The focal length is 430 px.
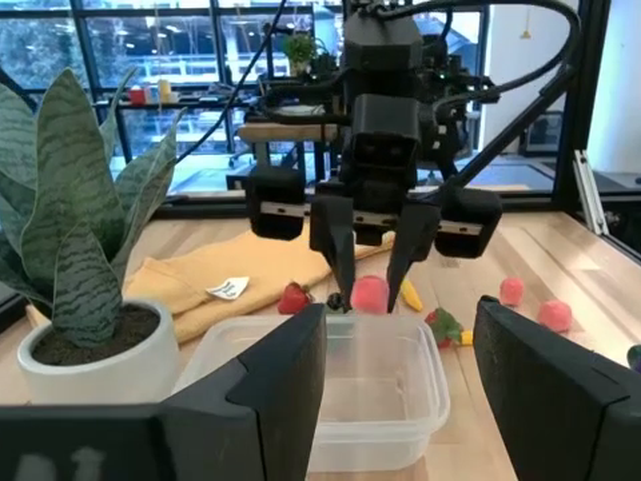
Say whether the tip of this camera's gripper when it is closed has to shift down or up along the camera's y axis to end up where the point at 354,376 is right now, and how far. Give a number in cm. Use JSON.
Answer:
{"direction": "down", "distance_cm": 9.4}

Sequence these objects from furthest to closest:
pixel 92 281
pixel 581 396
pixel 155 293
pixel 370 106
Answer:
pixel 155 293
pixel 370 106
pixel 92 281
pixel 581 396

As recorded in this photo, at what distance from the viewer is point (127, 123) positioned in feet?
12.496

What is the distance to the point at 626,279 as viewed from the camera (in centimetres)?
48.6

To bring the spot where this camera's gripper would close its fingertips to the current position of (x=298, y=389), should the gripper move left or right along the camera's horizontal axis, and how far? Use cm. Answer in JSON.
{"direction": "left", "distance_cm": 2.3}

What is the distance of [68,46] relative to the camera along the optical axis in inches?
155.40

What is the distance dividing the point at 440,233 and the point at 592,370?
292mm

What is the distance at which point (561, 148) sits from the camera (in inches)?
27.56

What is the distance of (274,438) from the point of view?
0.215ft

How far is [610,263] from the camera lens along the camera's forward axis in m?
0.530

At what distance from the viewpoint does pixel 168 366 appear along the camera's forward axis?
0.323 m

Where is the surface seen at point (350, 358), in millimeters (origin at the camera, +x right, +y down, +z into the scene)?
(26, 99, 361)

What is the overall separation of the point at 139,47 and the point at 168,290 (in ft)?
13.450

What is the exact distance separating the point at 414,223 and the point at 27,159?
0.253 meters

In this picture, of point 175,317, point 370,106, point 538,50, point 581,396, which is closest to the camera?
point 581,396

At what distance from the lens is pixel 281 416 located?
0.069 m

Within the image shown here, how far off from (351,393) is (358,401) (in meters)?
0.010

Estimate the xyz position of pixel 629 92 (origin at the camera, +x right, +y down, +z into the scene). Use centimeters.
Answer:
(256.7, -122.9, 337.1)

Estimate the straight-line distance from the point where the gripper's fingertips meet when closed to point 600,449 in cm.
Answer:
5.7

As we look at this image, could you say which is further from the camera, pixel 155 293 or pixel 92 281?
pixel 155 293

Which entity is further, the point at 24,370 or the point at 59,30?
the point at 59,30

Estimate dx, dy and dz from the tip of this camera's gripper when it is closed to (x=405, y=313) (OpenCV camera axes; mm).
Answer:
(70, 56, 341)

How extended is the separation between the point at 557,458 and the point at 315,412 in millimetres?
47

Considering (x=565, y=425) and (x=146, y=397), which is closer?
(x=565, y=425)

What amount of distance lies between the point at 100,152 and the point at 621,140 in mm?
4327

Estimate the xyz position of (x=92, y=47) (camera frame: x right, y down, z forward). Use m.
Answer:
(-1.987, -1.693, 3.964)

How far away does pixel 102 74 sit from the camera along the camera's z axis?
4.027 metres
